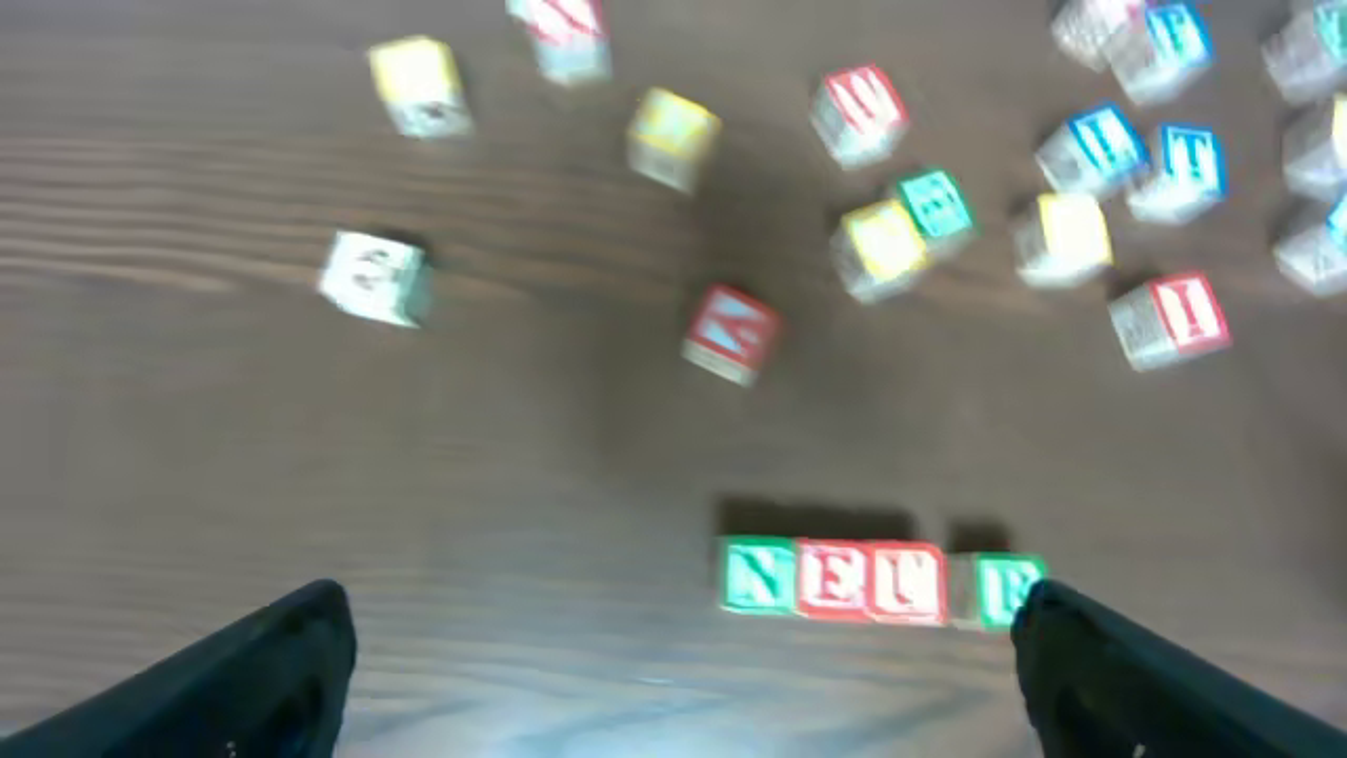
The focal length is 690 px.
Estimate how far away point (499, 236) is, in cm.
33.8
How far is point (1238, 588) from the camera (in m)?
0.314
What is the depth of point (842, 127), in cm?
33.7
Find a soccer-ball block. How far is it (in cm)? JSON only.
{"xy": [413, 70], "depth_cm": 32.1}
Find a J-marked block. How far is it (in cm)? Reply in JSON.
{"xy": [676, 127], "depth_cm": 32.3}
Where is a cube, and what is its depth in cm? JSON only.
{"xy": [1167, 314], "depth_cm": 31.4}
